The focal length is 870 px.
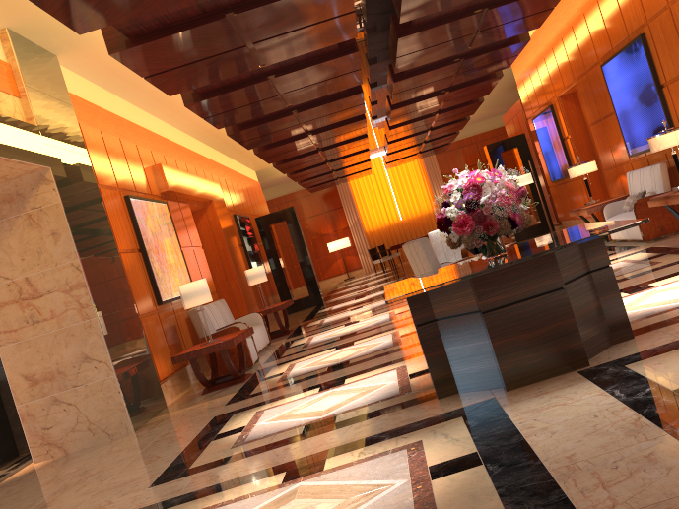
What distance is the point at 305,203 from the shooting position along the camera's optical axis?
32.9 m

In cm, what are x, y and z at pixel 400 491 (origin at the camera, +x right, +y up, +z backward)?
(27, -105, -388)

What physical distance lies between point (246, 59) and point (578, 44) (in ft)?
22.6

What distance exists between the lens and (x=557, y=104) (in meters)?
16.4

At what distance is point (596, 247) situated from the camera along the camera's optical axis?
553 centimetres

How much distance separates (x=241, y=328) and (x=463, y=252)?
3395mm

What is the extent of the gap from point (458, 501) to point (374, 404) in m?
2.66

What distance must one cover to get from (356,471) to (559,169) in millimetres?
14190

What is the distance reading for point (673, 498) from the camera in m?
2.83

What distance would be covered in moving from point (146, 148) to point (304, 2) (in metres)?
6.21

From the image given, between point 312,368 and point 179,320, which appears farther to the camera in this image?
point 179,320

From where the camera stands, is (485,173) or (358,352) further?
(358,352)

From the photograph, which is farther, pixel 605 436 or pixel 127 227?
pixel 127 227

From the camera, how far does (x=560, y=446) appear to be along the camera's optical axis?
12.4ft

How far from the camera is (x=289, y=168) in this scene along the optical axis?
66.6 ft

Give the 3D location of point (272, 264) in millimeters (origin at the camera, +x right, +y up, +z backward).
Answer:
(-1629, -238, -21390)

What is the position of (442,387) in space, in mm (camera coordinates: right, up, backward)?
(664, -852, -5592)

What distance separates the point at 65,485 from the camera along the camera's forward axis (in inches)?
271

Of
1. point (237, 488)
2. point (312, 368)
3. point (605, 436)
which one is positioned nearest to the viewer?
point (605, 436)

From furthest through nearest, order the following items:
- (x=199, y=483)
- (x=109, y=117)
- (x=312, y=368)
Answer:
(x=109, y=117)
(x=312, y=368)
(x=199, y=483)

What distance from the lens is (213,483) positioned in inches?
207

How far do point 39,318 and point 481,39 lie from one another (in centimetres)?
682

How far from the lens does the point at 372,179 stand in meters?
32.7
